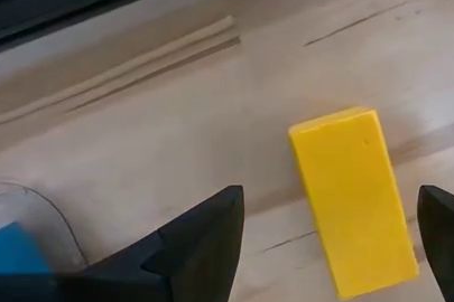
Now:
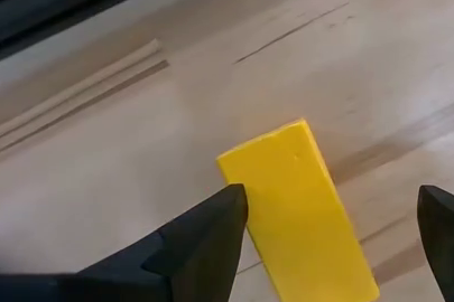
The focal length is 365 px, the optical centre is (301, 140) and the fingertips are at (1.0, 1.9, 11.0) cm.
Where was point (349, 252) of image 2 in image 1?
[395, 232]
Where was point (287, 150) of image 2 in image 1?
[357, 136]
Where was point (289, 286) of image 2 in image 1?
[339, 257]
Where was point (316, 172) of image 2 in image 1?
[380, 160]
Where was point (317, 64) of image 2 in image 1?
[382, 54]
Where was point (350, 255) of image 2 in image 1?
[396, 235]
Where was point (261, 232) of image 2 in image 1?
[320, 205]
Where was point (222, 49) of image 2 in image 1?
[293, 31]
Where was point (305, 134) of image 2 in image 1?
[374, 123]
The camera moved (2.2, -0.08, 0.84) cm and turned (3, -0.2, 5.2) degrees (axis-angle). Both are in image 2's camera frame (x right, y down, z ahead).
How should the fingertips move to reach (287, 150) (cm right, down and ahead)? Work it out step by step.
Match in image 1: (357, 136)
Lens distortion: small
With the camera's turn undone = (357, 136) rotated by (-3, 0.2, -5.2) degrees = (359, 150)
Shift in x = 359 − 287 = 72 px
Pixels from centre = 359 − 301 = 58 px
Depth = (focal length × move right − pixels from centre × move ahead) ÷ shift = (365 × 2.2 − 58 × 0.84) ÷ 72 = (803 − 48.72) ÷ 72 = 754.28 ÷ 72 = 10.5 cm
Right of the camera = (x − centre x) × depth ÷ focal length = (287 − 301) × 10.5 ÷ 365 = -0.4 cm
Down from the camera = (y − centre y) × depth ÷ focal length = (150 − 140) × 10.5 ÷ 365 = 0.3 cm
From the fingertips = (right, down, depth) − fingertips = (-0.4, 0.3, 10.5) − (1.0, 1.9, 11.0) = (-1.4, -1.6, -0.5) cm
If I closed now, would that point be between the fingertips? maybe
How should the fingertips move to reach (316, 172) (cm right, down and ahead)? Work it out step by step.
Match in image 1: (380, 160)
Lens distortion: small
With the camera's turn undone = (380, 160) rotated by (-3, 0.2, -5.2) degrees = (384, 172)
Shift in x = 384 − 316 = 68 px
Pixels from centre = 384 − 301 = 83 px
Depth = (focal length × move right − pixels from centre × move ahead) ÷ shift = (365 × 2.2 − 83 × 0.84) ÷ 68 = (803 − 69.72) ÷ 68 = 733.28 ÷ 68 = 10.8 cm
Right of the camera = (x − centre x) × depth ÷ focal length = (316 − 301) × 10.8 ÷ 365 = 0.4 cm
Down from the camera = (y − centre y) × depth ÷ focal length = (172 − 140) × 10.8 ÷ 365 = 0.9 cm
From the fingertips = (right, down, depth) − fingertips = (0.4, 0.9, 10.8) − (1.0, 1.9, 11.0) = (-0.6, -1.0, -0.2) cm
If I closed now, would that point be between the fingertips? yes
